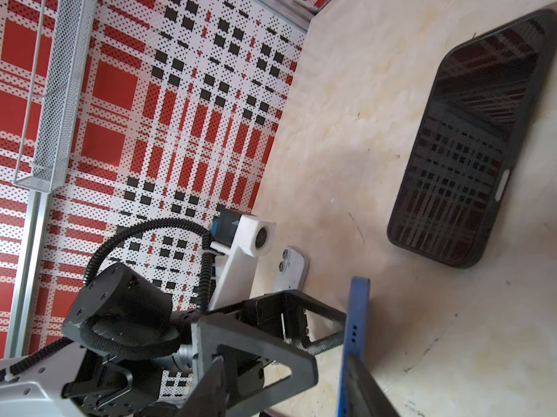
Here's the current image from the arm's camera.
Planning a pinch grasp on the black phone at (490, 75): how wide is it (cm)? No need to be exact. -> 7
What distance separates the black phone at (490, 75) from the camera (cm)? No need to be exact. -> 17
